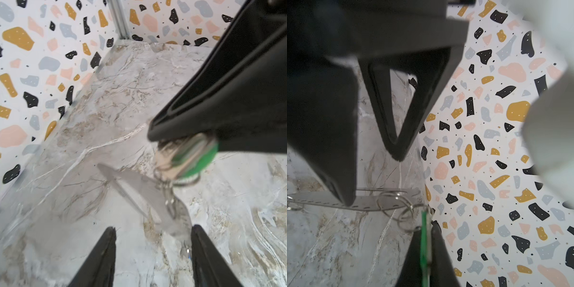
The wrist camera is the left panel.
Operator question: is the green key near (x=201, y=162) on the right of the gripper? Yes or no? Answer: yes
